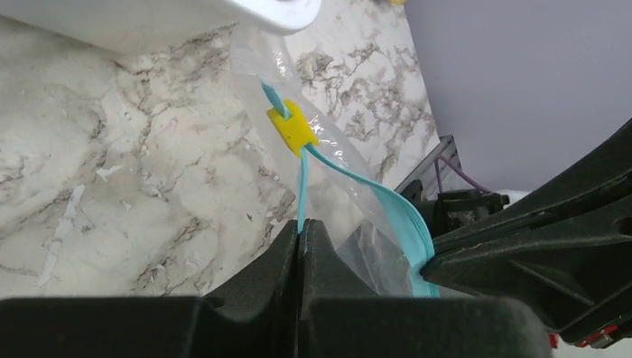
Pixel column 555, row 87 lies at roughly 0.661 m from the camera.
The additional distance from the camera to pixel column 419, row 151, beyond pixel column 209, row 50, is 0.343 m.
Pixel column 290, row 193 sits 0.403 m from the camera.
